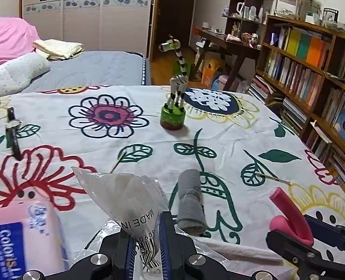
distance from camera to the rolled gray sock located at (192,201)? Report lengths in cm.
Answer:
24.4
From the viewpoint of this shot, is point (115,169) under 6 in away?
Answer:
no
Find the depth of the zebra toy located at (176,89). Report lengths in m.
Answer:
0.371
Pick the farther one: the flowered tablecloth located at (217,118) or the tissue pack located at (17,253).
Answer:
flowered tablecloth
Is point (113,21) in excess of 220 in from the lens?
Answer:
no
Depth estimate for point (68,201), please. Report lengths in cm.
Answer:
23.4
